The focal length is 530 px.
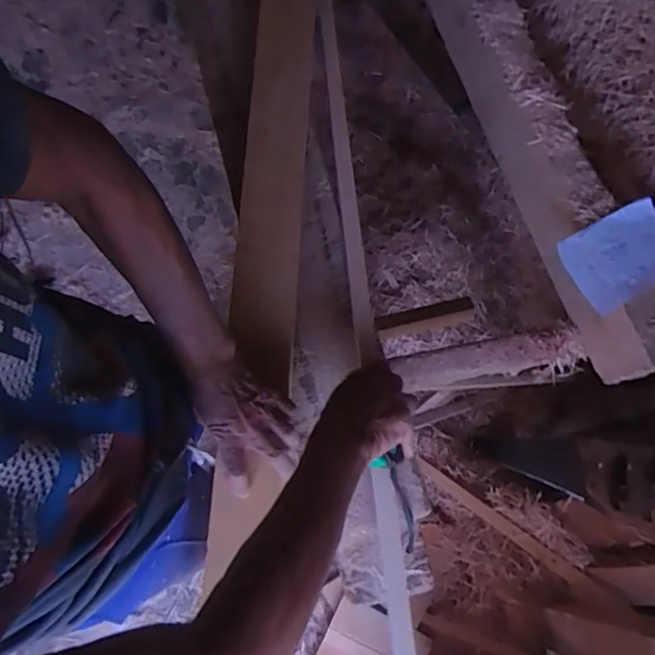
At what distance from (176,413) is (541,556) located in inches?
32.70

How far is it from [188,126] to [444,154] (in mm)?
739

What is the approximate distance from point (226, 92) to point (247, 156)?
162 millimetres

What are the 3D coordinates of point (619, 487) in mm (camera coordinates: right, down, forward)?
(474, 260, 864)

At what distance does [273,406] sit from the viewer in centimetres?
57.6

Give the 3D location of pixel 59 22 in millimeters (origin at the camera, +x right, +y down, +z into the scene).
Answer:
(-810, -925, 1611)

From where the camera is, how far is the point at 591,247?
692 millimetres

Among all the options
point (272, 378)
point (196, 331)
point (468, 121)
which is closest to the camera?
point (196, 331)

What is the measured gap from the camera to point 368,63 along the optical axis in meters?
1.42

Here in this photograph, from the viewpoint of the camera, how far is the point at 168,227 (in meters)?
0.48

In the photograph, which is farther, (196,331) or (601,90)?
(601,90)

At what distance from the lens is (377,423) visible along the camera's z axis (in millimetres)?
526

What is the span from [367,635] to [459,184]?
1.09 metres

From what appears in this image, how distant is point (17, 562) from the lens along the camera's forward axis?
0.28m

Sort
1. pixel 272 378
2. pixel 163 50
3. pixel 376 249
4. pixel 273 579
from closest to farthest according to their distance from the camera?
1. pixel 273 579
2. pixel 272 378
3. pixel 376 249
4. pixel 163 50

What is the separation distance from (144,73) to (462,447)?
4.576 ft

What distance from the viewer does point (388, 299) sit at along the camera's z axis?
1300mm

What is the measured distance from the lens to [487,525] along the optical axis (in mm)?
1120

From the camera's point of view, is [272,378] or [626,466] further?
[626,466]

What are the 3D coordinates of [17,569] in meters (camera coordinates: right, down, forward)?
(-0.161, 0.126, 0.276)

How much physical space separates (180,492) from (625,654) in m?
0.75

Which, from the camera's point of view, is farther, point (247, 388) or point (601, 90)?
point (601, 90)

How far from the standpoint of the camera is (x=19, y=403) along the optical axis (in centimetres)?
30.4
